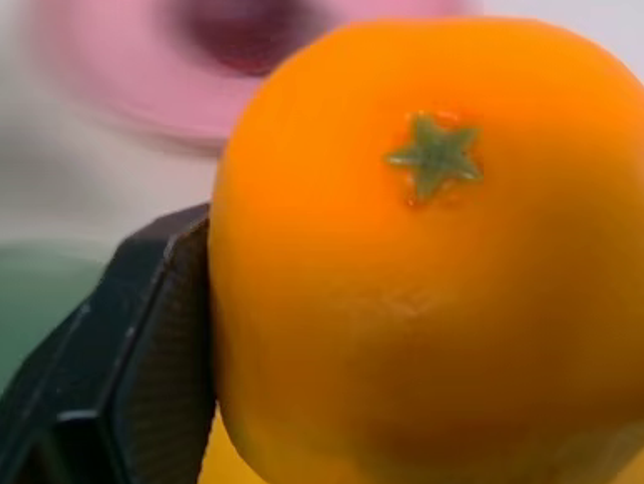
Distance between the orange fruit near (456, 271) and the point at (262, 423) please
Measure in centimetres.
It's about 2.9 centimetres.

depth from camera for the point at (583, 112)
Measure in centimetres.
Roughly 7.0 centimetres.

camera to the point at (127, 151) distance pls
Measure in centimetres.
That's 25.3 centimetres.

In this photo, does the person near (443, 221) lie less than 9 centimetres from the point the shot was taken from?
I don't see the person anywhere in the frame.

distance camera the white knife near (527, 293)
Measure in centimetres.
No white knife in view, so I can't say.

